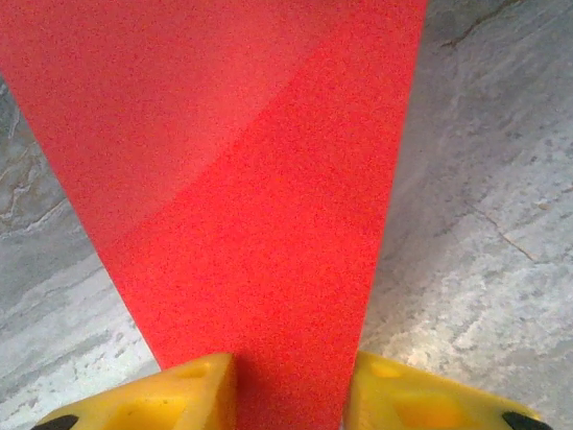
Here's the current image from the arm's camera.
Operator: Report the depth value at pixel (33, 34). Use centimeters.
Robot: 10.7
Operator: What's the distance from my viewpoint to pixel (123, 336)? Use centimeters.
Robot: 10.5
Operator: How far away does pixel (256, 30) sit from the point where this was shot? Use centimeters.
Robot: 9.5
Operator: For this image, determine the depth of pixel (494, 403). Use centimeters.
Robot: 6.6
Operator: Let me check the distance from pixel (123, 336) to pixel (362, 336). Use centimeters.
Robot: 6.1
